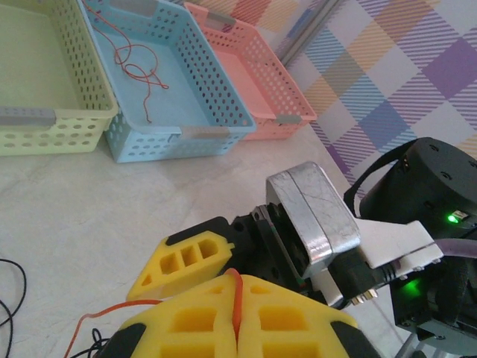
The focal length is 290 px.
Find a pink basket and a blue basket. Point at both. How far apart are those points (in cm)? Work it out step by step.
Pink basket: pixel (280, 97), depth ≈ 66.2 cm
Blue basket: pixel (199, 117), depth ≈ 51.8 cm
Gap in the image plane ≈ 18.3 cm
Depth gap = 66.2 - 51.8 = 14.4 cm
Straight-line distance = √(gap in the image plane² + depth gap²) = √(18.3² + 14.4²) = 23.3 cm
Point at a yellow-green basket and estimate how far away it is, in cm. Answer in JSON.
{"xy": [42, 112], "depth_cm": 26.7}
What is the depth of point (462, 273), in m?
0.181
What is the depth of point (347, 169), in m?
0.785
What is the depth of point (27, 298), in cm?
25.4
